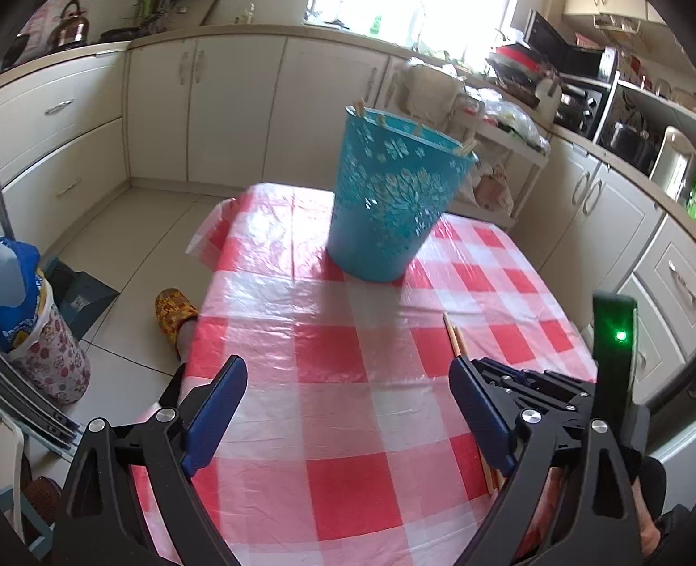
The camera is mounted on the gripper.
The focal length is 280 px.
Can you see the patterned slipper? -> Yes
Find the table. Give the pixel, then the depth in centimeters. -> (348,440), 16.7 centimeters
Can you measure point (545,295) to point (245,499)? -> 48.9 centimeters
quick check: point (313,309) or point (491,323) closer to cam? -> Point (313,309)
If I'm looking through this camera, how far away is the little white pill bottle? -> Not visible
